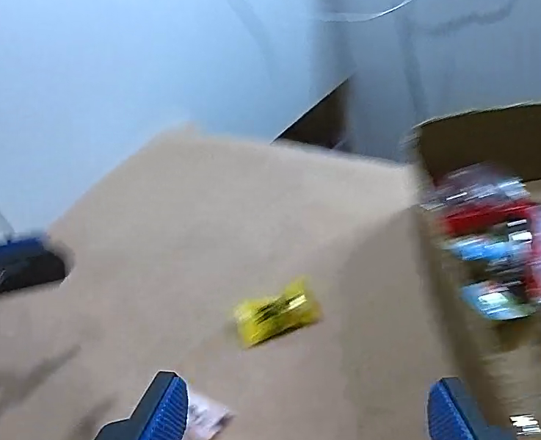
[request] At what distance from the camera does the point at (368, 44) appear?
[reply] 0.733m
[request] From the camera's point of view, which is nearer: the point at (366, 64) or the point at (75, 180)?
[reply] the point at (75, 180)
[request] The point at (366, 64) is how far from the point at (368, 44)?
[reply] 0.040m
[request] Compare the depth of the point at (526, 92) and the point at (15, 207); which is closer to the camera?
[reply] the point at (15, 207)
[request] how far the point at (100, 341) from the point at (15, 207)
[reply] 0.208m
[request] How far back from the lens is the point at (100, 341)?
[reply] 0.288m
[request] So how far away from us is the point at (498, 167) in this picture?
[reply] 0.287m
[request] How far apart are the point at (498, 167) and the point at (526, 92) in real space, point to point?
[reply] 0.413m
